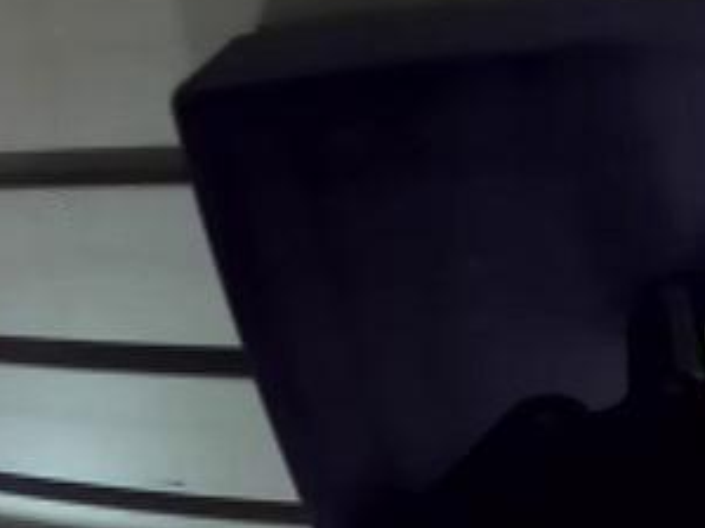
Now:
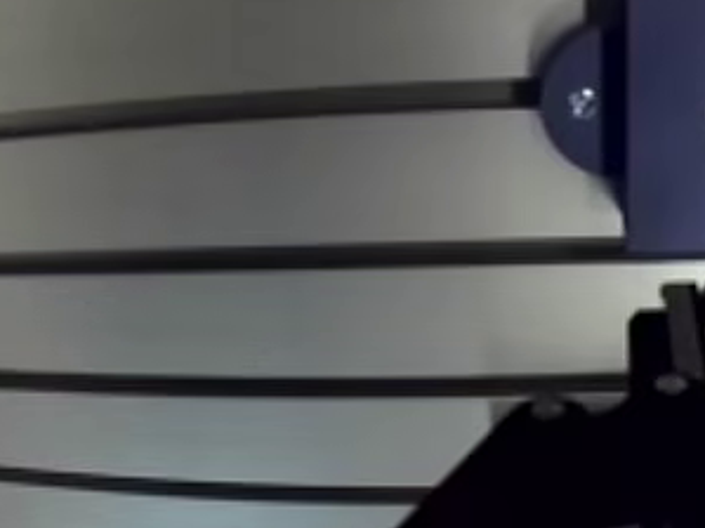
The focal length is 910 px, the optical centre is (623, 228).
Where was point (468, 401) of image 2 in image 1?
out of view
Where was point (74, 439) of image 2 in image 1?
out of view
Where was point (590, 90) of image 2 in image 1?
out of view
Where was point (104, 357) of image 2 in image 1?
out of view
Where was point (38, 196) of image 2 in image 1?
out of view
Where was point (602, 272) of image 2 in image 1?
out of view
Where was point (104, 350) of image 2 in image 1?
out of view
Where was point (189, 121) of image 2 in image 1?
out of view
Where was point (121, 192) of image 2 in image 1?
out of view
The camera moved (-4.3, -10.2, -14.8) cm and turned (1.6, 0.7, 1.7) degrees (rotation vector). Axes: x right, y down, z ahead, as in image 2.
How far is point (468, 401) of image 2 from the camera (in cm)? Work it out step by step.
Same point in image 1: out of view, so can't triangulate
Depth by eye ≈ 29.6 cm
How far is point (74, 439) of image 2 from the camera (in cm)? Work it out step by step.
Same point in image 1: out of view, so can't triangulate
Depth by eye ≈ 29.6 cm
